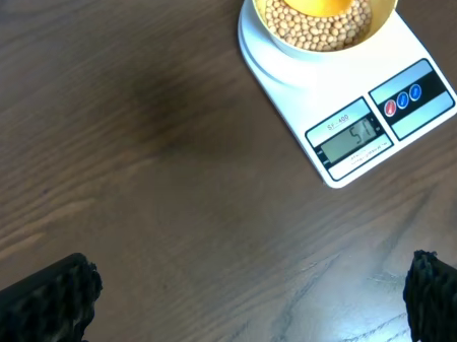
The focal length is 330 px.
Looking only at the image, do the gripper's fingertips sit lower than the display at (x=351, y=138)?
Yes.
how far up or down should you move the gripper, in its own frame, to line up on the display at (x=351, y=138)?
Down: 1.8 in.
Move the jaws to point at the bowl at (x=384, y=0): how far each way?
Right: 4.4 in, then up: 2.8 in.
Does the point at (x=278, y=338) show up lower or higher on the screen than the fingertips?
Lower.
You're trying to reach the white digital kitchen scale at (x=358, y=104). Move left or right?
Right.
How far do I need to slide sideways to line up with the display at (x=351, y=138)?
Right: 3.6 in.
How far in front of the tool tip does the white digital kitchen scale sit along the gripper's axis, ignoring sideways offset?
9.2 in.
